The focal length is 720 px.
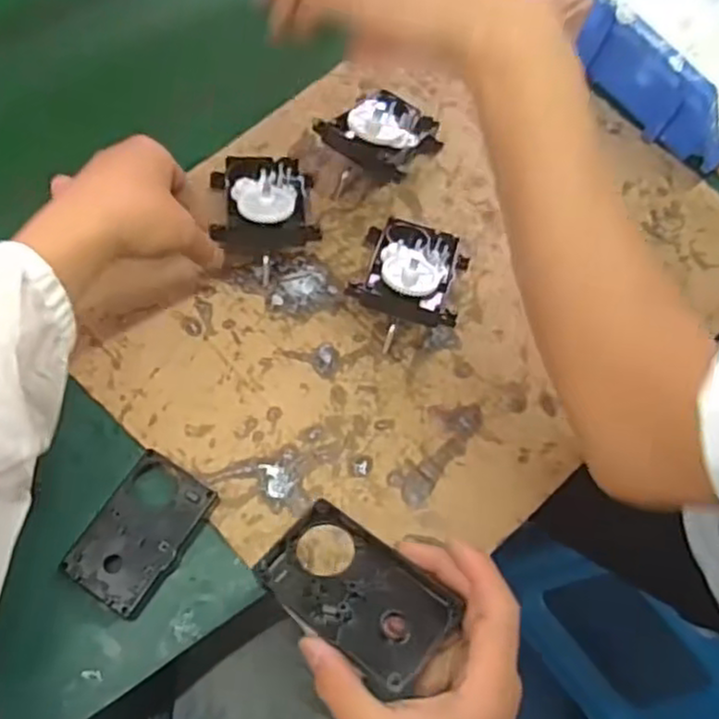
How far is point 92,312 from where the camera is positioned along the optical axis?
1.751 ft

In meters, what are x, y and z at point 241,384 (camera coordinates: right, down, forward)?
(-0.088, 0.019, 0.529)

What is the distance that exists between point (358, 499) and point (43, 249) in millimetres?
263

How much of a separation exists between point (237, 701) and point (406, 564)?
0.937 feet

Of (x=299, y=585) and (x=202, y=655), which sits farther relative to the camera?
(x=202, y=655)

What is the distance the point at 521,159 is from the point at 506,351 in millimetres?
194

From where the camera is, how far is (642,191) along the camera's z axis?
2.187 feet

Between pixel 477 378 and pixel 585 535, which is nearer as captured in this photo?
pixel 477 378

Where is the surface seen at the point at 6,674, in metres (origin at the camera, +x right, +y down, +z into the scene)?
(-0.224, 0.199, 0.421)

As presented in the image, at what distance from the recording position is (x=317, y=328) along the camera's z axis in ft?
1.83

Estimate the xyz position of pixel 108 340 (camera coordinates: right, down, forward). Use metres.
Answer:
(-0.189, -0.014, 0.530)

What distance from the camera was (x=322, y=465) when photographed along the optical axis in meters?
0.51

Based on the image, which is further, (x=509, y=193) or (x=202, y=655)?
(x=202, y=655)

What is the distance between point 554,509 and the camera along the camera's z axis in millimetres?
966

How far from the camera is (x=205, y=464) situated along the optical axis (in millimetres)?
497

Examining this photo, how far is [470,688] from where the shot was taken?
0.34m

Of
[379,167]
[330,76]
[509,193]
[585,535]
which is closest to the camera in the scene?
[509,193]

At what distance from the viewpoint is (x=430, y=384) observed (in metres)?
0.55

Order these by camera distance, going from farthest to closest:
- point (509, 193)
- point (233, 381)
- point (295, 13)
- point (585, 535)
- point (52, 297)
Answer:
1. point (585, 535)
2. point (233, 381)
3. point (295, 13)
4. point (509, 193)
5. point (52, 297)

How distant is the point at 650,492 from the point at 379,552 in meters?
0.16

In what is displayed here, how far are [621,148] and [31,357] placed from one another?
0.54 metres

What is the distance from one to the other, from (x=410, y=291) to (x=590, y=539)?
546 mm

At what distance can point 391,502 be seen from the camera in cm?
50.7
